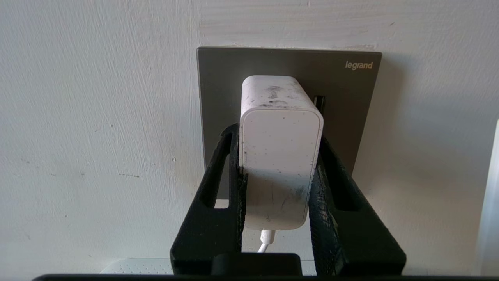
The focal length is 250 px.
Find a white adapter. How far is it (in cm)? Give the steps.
Pixel: (281, 122)
Endpoints: (239, 151), (317, 154)
Size in pixels = √((317 - 239)² + (154 - 151)²) = 78 px
True size ≈ 3.0 cm
Depth = focal length × true size / size in pixels = 250 × 3.0 / 78 = 9.6 cm
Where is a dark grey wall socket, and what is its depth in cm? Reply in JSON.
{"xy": [335, 74], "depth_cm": 12.8}
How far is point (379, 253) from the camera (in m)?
0.07
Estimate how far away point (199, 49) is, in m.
0.12
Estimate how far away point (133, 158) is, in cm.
16.0
